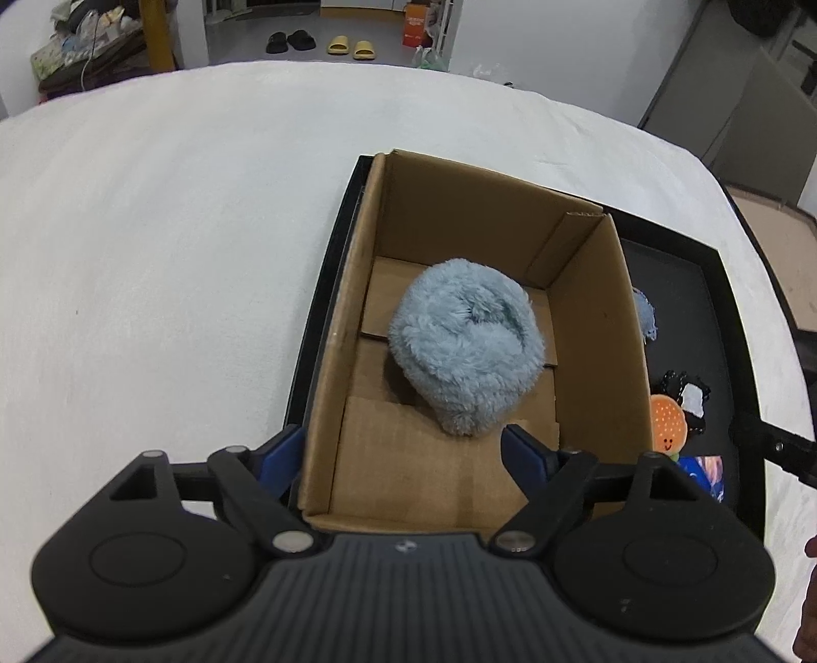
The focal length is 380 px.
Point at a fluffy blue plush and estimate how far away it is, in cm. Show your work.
Pixel: (466, 341)
Endpoints: (422, 274), (515, 404)
Size in the image = √((515 - 422)² + (404 - 274)²) = 160 px
Real size ≈ 8.5 cm
Depth = focal length × real size / size in the image = 380 × 8.5 / 160 = 20.2 cm
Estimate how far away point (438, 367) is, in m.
0.178
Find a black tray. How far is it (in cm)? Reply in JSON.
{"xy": [679, 272], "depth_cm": 34.0}
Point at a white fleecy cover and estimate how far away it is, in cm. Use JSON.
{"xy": [168, 212], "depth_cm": 29.8}
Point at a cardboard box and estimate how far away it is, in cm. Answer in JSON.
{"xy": [381, 466], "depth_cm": 20.5}
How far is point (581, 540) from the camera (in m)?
0.056
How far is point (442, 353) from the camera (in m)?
0.181
